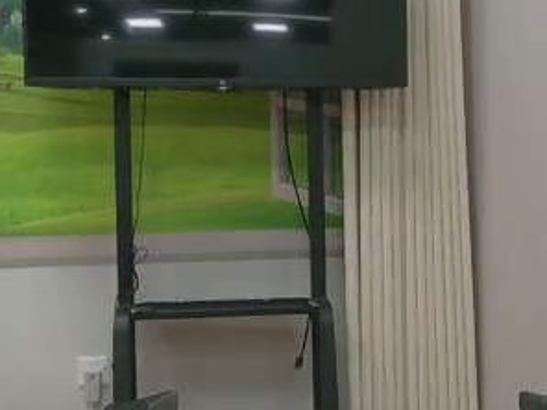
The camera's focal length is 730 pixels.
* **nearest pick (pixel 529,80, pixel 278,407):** pixel 529,80
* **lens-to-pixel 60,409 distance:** 2.05 m
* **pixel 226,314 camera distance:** 1.80 m
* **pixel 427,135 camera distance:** 2.05 m
